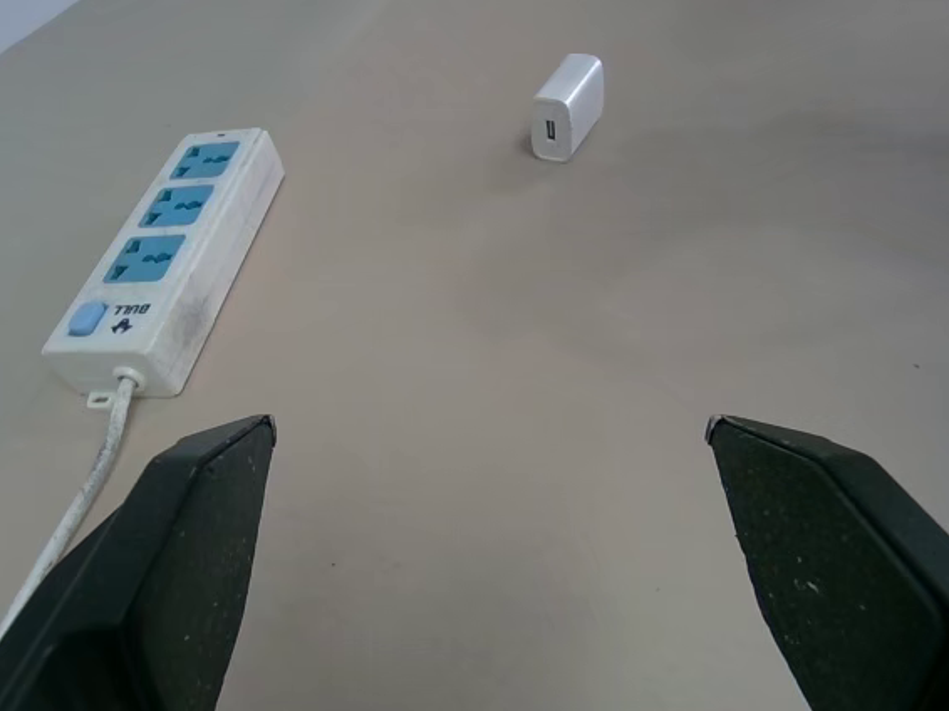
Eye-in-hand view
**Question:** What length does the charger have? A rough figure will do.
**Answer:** Roughly 0.06 metres.

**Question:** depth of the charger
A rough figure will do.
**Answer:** Maybe 0.33 metres.

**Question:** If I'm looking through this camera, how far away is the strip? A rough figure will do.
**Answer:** I'd estimate 0.30 metres.

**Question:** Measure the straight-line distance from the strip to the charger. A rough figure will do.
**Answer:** About 0.20 metres.

